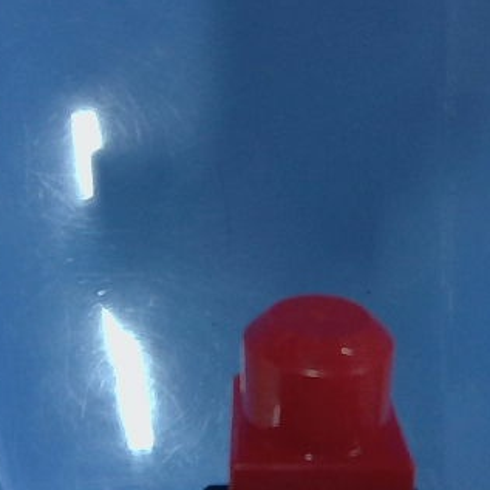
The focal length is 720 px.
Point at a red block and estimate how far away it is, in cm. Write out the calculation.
Location: (322, 466)
Edges: (231, 467), (413, 467)
Apparent size = 413 - 231 = 182 px
Physical size: about 3.1 cm
Depth = focal length * physical size / apparent size = 720 * 3.1 / 182 = 12.3 cm
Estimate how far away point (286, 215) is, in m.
0.226
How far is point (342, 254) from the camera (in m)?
0.232
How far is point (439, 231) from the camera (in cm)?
23.3
